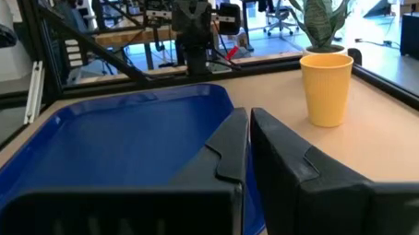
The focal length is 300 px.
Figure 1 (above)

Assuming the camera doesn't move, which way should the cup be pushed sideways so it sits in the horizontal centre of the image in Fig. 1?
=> left
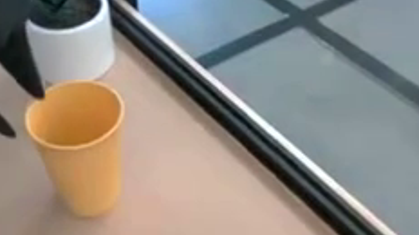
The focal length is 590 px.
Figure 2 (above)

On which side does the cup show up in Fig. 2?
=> left
